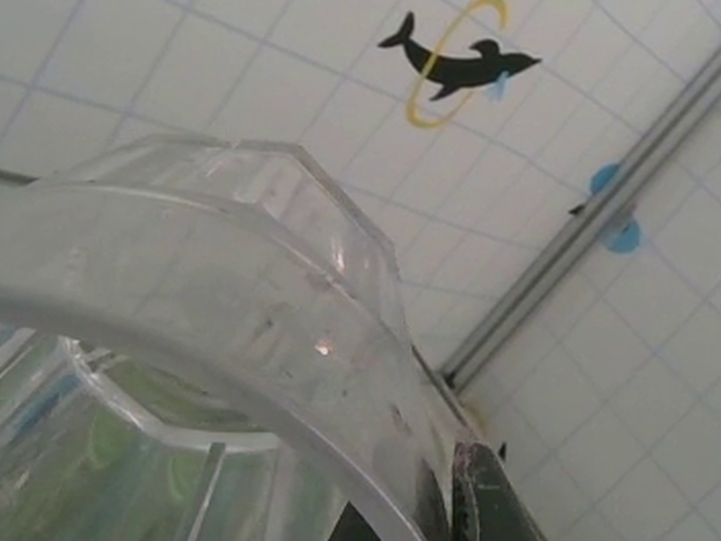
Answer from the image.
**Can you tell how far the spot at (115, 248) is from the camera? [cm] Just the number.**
8.7

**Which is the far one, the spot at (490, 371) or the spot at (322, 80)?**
spot at (490, 371)

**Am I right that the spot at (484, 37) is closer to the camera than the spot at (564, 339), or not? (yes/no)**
yes

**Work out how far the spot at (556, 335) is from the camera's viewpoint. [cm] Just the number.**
96.5

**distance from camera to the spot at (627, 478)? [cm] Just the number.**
88.7

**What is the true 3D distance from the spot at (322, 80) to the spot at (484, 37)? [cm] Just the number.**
15.1

